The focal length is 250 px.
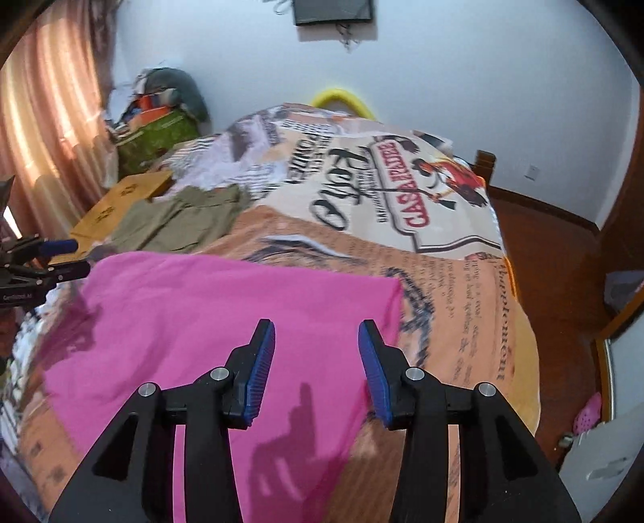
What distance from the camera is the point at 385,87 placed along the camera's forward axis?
1.021m

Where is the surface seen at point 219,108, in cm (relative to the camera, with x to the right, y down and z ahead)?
(-64.2, -106.9, 132.7)

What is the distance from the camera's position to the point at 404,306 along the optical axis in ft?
0.763

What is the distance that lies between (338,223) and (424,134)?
0.584 m

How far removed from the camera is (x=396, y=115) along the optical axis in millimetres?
1128

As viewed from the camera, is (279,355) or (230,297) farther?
(230,297)

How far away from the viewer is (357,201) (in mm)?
353

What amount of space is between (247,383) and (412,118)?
145.8 cm

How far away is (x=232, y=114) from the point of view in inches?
53.20

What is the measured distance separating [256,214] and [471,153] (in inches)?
55.53

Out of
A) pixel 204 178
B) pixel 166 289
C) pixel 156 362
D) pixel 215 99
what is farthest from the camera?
pixel 215 99

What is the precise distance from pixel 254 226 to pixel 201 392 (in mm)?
257

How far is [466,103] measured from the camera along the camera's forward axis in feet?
3.036

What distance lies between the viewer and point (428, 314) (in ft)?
0.727

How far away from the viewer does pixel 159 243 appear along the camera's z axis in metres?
0.406

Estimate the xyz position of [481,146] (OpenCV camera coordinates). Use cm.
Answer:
(96.9, -70.1, 107.1)

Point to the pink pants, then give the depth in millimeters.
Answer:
[209,313], 208 millimeters

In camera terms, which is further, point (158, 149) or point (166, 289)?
point (158, 149)
